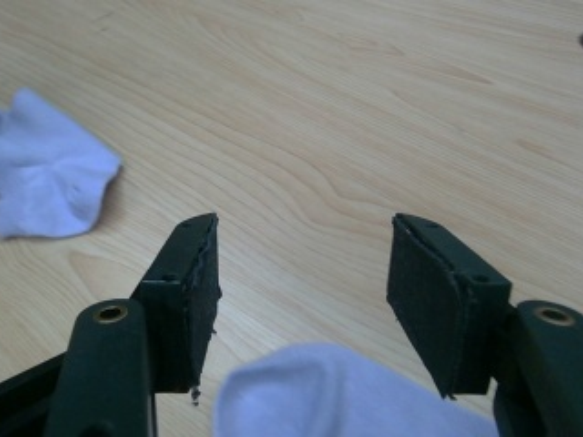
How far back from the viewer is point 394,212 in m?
0.231

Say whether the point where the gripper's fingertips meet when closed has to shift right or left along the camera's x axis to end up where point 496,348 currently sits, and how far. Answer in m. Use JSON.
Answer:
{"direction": "right", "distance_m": 0.034}

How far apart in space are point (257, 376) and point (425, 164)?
0.539 ft

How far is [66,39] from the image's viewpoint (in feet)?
1.146

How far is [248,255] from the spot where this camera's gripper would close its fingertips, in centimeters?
10.5

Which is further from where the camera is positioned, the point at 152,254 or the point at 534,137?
the point at 534,137

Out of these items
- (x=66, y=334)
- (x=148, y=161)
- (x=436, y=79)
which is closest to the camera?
(x=66, y=334)

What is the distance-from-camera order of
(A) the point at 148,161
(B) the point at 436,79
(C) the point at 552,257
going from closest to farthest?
(C) the point at 552,257 → (A) the point at 148,161 → (B) the point at 436,79

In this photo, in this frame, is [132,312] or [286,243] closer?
[132,312]

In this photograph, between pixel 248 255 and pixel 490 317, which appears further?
pixel 248 255

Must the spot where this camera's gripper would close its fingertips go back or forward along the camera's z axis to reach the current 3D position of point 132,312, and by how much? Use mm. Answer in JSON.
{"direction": "back", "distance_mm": 47}

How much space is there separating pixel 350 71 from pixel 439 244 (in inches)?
10.20

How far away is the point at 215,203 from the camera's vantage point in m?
0.235

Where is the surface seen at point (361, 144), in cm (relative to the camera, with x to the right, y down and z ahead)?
(4.6, -4.9, 26.4)

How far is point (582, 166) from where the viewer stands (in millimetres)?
252

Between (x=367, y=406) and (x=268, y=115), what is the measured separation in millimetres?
197

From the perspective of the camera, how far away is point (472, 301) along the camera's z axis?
70mm

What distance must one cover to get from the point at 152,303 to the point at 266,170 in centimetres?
18.7

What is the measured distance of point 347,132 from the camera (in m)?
0.272

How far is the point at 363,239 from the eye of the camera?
220 mm

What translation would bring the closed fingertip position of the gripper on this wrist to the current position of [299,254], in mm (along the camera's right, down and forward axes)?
(1, 13, 102)

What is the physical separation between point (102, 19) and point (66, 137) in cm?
19.0

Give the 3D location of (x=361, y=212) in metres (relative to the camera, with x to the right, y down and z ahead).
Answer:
(0.040, -0.004, 0.231)

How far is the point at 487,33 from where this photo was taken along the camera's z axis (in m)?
0.346

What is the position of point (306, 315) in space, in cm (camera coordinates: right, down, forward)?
(0.7, 4.7, 19.3)

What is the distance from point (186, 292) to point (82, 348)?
0.019m

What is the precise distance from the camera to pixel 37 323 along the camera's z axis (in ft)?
0.621
